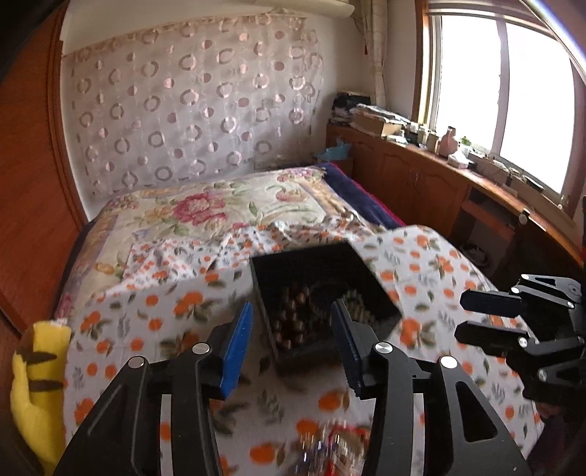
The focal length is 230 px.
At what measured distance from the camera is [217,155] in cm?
179.6

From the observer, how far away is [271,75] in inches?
59.15

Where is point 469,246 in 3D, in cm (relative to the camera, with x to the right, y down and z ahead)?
(129.4, -2.1, 128.0)

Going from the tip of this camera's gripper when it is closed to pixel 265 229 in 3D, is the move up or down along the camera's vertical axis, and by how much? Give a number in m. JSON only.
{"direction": "up", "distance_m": 0.112}

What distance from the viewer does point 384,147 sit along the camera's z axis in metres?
1.466

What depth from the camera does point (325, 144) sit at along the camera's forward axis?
6.906 feet

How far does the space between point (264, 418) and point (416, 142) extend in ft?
6.336

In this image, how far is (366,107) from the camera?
1.479m

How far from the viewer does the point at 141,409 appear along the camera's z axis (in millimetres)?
44

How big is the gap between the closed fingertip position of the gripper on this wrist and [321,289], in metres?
0.152

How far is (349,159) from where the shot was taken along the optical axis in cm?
179.2

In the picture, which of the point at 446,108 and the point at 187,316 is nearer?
the point at 187,316

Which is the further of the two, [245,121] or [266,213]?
[245,121]

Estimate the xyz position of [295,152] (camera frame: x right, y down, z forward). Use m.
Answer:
(0.022, -0.928, 2.029)

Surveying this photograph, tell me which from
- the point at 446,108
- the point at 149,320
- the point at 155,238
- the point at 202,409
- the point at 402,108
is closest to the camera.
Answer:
the point at 202,409

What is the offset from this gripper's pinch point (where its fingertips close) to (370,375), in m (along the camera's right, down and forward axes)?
(0.027, 0.009, -0.065)

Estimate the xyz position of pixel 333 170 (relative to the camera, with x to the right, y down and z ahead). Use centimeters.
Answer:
(25.6, -50.0, 134.3)

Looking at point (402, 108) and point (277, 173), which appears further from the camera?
point (402, 108)

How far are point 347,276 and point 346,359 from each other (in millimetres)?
210

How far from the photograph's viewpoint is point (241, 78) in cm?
143.7

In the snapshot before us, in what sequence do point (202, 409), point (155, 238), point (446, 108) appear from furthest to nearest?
1. point (446, 108)
2. point (155, 238)
3. point (202, 409)

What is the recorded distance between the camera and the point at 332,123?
193.9cm

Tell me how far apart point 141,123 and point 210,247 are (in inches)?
60.03

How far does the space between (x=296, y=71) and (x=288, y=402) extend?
219.6 cm

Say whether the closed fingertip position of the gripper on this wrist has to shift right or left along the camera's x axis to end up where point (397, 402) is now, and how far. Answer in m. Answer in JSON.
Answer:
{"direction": "right", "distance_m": 0.031}

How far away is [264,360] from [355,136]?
192.3 cm

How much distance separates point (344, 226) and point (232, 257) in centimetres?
44.2
